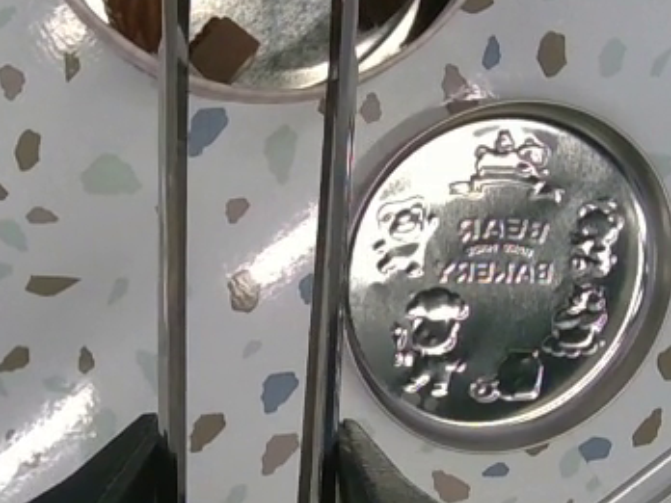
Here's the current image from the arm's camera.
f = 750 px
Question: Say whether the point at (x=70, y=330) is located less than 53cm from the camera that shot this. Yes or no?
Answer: yes

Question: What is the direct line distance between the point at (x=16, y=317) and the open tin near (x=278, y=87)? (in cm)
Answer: 12.3

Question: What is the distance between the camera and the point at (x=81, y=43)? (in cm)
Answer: 25.1

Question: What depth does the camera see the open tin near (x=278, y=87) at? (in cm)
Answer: 25.0

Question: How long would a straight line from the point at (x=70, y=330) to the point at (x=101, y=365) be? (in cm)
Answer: 1.7

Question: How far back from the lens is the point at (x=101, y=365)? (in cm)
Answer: 27.2

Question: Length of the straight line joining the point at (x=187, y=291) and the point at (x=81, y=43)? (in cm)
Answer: 9.3

